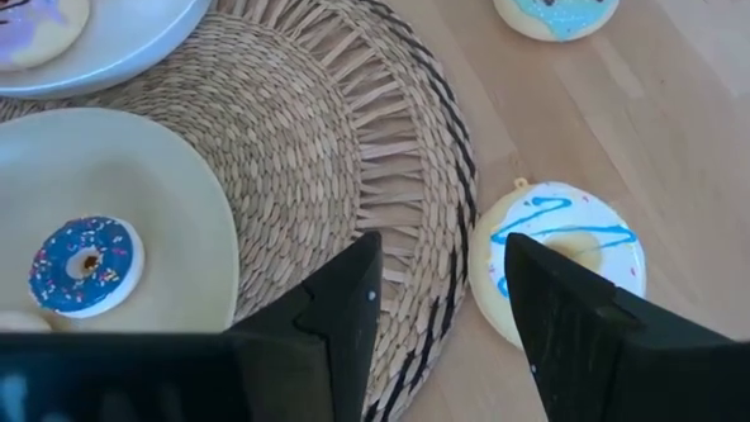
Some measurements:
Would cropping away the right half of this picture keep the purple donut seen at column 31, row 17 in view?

yes

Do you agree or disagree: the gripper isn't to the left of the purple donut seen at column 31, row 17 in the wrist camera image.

agree

